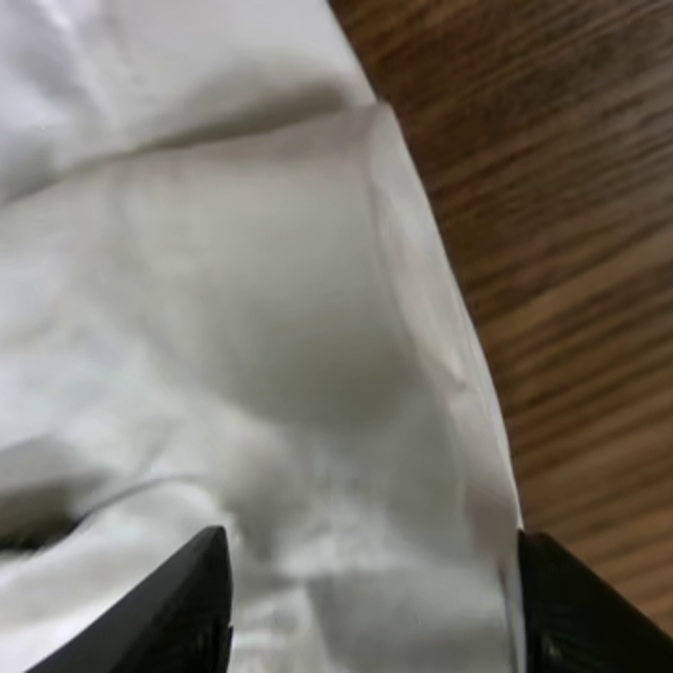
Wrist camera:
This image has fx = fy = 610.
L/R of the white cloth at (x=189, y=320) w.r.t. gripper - left
